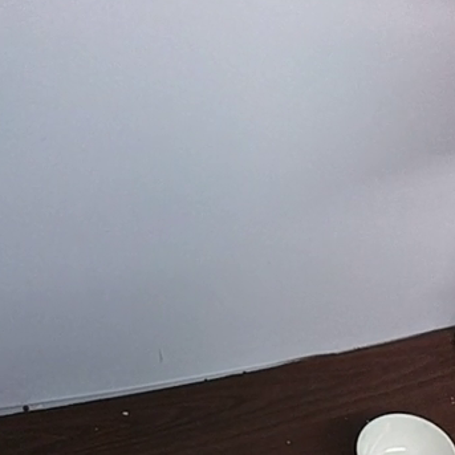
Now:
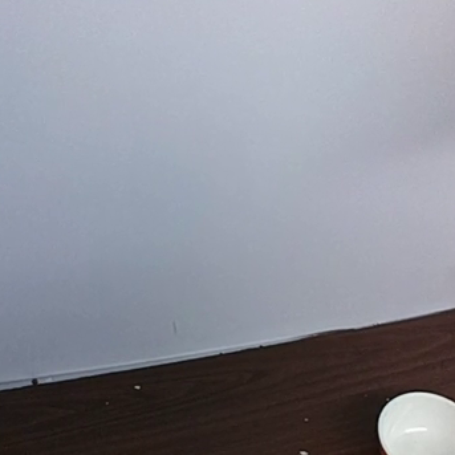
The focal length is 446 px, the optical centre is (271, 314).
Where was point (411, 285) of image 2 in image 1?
[390, 309]
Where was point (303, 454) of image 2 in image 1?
out of view
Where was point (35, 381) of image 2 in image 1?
[26, 408]
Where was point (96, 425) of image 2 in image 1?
[86, 449]
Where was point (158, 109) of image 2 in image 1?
[142, 146]
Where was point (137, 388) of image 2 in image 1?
[125, 414]
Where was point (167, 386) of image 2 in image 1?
[154, 412]
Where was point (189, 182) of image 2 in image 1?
[172, 216]
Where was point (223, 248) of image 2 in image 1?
[206, 279]
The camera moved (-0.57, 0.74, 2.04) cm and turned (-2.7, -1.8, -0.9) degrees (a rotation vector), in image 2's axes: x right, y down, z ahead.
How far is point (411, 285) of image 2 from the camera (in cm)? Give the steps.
Match in image 1: (390, 309)
Lens distortion: too large to triangulate
Depth by eye ≈ 64.8 cm
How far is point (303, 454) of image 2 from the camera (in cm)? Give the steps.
Match in image 1: out of view, so can't triangulate
Depth by eye ≈ 46.7 cm
